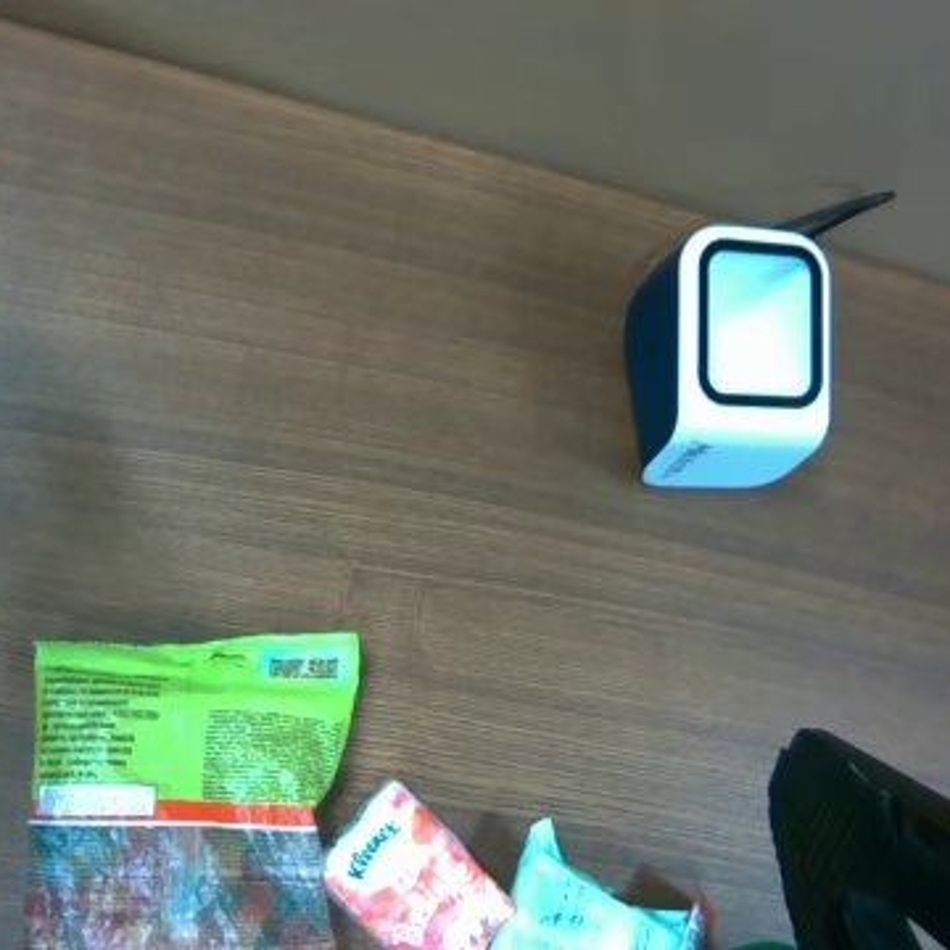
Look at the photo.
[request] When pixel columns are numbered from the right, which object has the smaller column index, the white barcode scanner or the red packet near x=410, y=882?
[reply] The white barcode scanner
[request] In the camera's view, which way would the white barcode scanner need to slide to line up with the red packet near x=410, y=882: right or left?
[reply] Left
